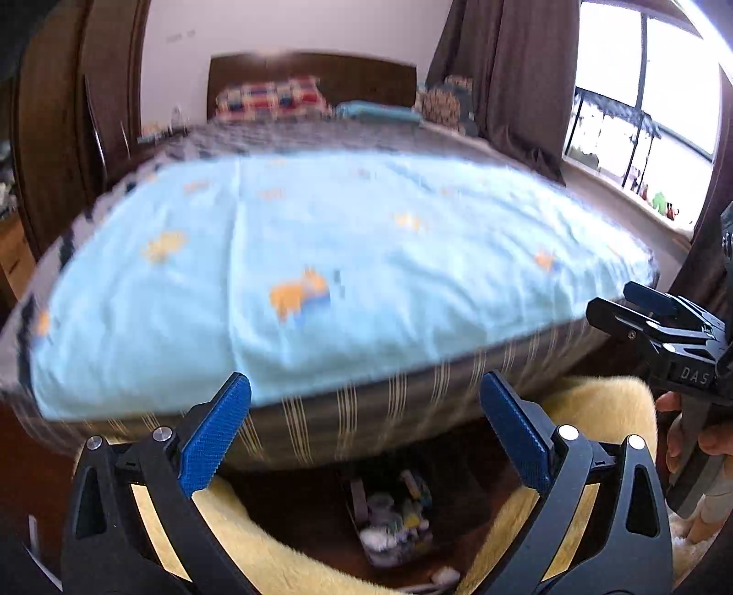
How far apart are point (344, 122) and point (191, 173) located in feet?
3.287

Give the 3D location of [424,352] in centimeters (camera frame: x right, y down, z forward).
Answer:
(4.4, 4.4, 21.0)

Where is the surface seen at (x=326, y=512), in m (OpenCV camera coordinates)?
(-0.075, 0.404, 0.406)

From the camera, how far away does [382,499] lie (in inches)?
16.72

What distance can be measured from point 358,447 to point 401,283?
16.6cm

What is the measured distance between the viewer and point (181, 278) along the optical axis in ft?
0.674

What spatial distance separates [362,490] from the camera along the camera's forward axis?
0.436 meters

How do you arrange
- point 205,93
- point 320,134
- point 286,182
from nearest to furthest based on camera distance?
point 286,182 < point 320,134 < point 205,93

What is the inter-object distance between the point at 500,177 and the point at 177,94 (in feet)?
6.480

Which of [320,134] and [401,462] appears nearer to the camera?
[401,462]

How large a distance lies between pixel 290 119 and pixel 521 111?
124.5cm

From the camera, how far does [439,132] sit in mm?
1567

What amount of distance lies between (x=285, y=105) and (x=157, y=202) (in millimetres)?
1297

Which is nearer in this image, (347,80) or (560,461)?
(560,461)

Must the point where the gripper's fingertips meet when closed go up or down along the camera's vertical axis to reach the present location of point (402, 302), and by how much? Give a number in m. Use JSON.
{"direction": "up", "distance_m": 0.029}

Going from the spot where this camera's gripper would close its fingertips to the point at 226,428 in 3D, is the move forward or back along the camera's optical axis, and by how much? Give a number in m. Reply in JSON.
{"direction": "back", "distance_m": 0.048}

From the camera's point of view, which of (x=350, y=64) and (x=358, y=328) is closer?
(x=358, y=328)

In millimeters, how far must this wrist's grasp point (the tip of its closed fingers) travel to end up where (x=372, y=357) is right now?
67

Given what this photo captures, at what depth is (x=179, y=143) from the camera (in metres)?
0.781

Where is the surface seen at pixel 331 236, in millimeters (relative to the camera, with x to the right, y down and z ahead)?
(-35, -60, 282)

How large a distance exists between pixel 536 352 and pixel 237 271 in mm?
305

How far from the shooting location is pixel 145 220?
0.937 ft

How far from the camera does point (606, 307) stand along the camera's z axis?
0.399 feet

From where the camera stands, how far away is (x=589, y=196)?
0.989 meters

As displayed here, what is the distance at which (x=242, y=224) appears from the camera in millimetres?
286

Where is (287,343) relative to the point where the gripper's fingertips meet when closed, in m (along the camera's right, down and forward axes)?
(-0.053, -0.002, 0.053)

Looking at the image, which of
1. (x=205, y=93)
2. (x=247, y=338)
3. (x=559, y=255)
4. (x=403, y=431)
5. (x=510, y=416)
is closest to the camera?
(x=510, y=416)
